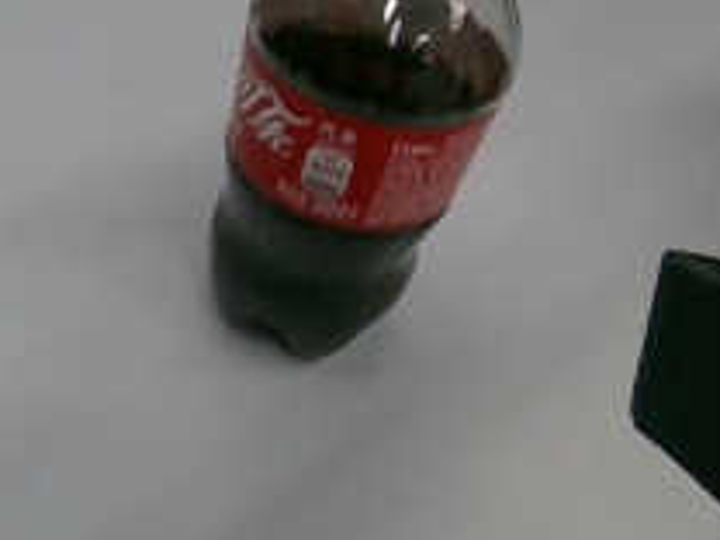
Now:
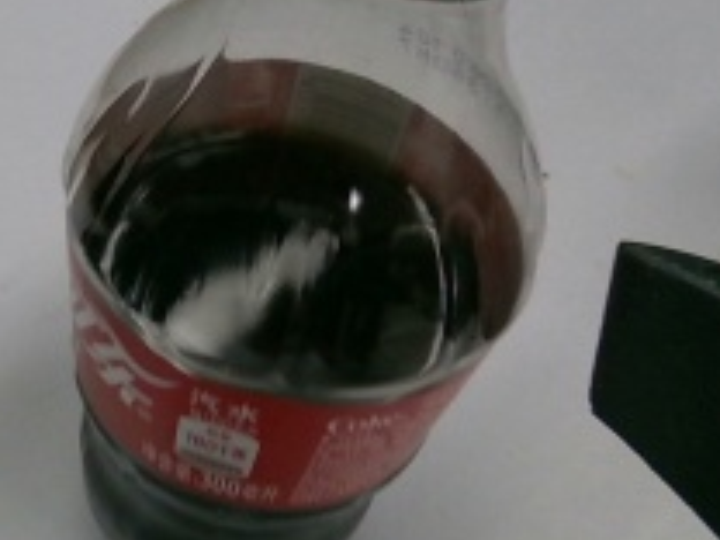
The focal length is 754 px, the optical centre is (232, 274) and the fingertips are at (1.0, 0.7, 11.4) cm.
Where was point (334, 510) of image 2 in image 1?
[388, 243]
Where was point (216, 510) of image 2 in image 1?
[317, 233]
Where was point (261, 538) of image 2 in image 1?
[342, 265]
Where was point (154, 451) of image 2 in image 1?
[285, 186]
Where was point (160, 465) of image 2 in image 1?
[288, 197]
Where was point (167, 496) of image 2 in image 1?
[287, 227]
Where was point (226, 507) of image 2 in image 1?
[324, 228]
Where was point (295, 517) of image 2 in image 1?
[365, 241]
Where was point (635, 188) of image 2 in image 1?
[620, 126]
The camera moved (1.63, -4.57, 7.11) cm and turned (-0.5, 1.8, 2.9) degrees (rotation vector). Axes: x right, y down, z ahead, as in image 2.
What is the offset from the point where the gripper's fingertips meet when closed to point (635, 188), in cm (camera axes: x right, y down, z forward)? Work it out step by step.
Same point in image 1: (620, 126)
Lens distortion: small
Corrected for the turn = (620, 126) rotated by (0.5, -1.8, -2.9) degrees = (583, 103)
Parallax in y = 103 - 188 = -85 px
Pixels from centre = 103 - 274 = -171 px
Depth = (focal length * move down - pixels from centre * move ahead) / parallax = (754 * (-4.57) - (-171) * 7.11) / (-85) = (-3445.78 - (-1215.81)) / (-85) = -2229.97 / (-85) = 26.2 cm
Right of the camera = (x - centre x) * depth / focal length = (635 - 232) * 26.2 / 754 = 14.0 cm
Down from the camera = (y - centre y) * depth / focal length = (188 - 274) * 26.2 / 754 = -3.0 cm
Offset = (right, down, depth) - fingertips = (14.0, -3.0, 26.2) - (1.0, 0.7, 11.4) = (13.0, -3.7, 14.8) cm
If I closed now, would that point be between the fingertips? no
